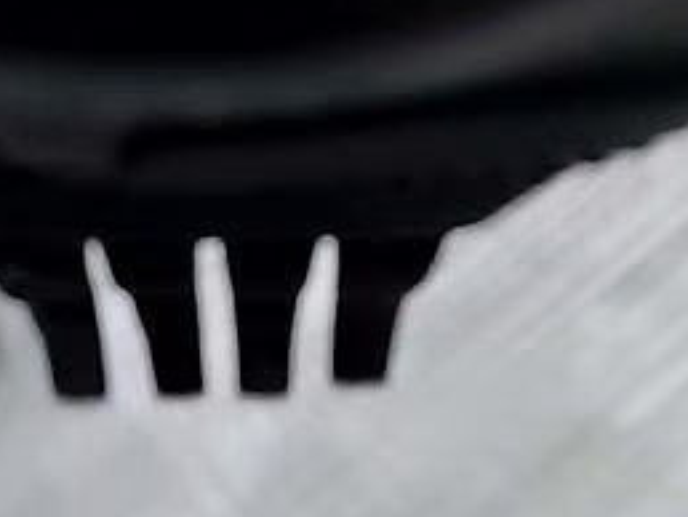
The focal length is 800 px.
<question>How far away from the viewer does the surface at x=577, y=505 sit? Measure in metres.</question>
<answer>0.605 m</answer>
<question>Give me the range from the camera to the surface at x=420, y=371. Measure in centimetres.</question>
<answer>62.0 cm</answer>
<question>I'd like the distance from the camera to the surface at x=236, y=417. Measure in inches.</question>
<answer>23.4 in</answer>
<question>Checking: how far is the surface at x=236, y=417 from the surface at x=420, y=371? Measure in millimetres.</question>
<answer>144 mm</answer>
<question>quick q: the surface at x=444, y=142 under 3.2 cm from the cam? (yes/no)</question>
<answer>No</answer>
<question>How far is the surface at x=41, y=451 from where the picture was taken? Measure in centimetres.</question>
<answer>55.2 cm</answer>
